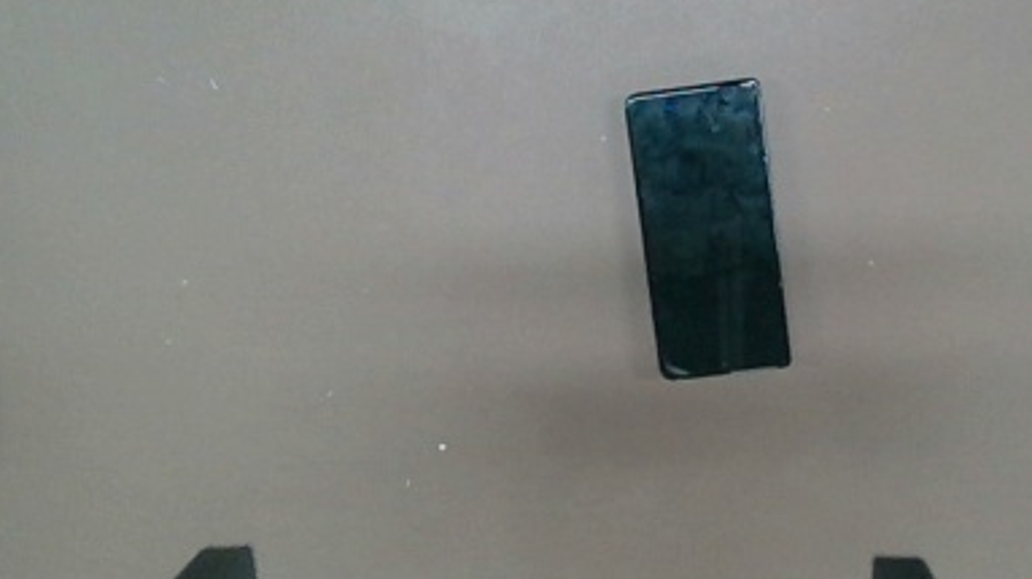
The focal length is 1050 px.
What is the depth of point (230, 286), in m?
0.57
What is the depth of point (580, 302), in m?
0.57
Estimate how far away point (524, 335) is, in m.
0.57
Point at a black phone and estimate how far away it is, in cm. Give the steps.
Pixel: (699, 144)
Endpoints: (691, 88), (727, 371)
Size in the image = √((727 - 691)² + (371 - 88)²) = 285 px
Actual size ≈ 15.5 cm
Depth = focal length × actual size / size in the image = 1050 × 15.5 / 285 = 57.1 cm
